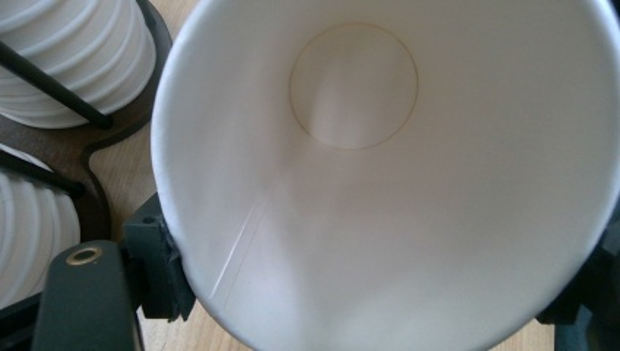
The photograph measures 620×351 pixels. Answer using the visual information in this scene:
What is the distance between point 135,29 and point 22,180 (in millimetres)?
82

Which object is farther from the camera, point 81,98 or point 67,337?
point 81,98

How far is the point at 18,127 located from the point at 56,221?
0.062 m

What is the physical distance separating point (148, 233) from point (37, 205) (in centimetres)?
10.1

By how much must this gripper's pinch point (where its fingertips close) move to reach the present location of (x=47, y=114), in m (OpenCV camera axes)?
(-0.132, -0.035, 0.033)

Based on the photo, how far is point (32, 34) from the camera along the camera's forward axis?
4.14 inches

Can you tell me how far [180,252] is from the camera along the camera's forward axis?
64 mm

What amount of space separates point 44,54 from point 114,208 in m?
0.082

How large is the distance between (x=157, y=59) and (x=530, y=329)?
272mm

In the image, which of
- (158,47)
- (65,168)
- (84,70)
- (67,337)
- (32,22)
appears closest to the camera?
(67,337)

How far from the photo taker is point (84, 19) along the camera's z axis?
0.117m

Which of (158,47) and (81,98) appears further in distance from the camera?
(158,47)

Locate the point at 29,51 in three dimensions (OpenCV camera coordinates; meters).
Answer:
(-0.096, -0.043, 0.109)

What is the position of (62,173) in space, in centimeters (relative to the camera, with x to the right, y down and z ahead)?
(-12.2, -0.1, 15.6)

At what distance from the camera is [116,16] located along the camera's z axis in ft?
0.438

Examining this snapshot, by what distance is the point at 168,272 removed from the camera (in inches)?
2.45

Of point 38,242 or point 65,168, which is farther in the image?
point 65,168

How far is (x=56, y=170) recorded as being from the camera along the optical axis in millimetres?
156

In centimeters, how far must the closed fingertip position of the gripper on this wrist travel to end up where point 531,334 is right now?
17.0

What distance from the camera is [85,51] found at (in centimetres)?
12.6

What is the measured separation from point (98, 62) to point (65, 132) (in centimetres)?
5.1

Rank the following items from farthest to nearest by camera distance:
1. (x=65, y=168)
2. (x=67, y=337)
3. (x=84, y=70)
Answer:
1. (x=65, y=168)
2. (x=84, y=70)
3. (x=67, y=337)

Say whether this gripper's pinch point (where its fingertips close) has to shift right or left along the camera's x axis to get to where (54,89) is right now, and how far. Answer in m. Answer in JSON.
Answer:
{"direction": "left", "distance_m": 0.111}

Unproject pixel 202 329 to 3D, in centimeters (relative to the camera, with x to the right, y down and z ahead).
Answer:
(-5.4, 7.9, 16.0)

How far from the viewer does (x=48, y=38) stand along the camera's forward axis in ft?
0.362

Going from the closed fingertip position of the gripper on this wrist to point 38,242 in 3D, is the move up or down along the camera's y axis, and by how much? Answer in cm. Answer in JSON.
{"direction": "down", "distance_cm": 2.0}

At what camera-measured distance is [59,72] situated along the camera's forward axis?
4.84 inches
